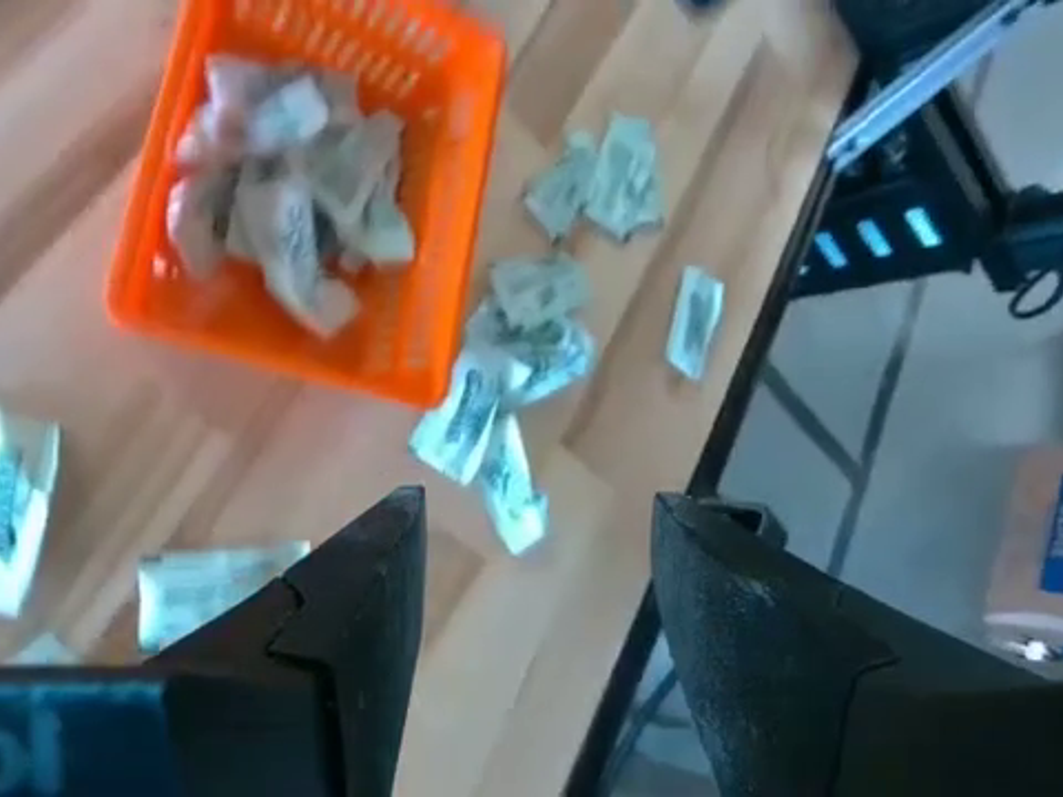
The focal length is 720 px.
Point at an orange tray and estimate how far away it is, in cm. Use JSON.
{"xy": [421, 54], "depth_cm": 28.9}
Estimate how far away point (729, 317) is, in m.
0.44
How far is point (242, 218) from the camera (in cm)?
25.7
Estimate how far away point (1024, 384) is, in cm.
278.8
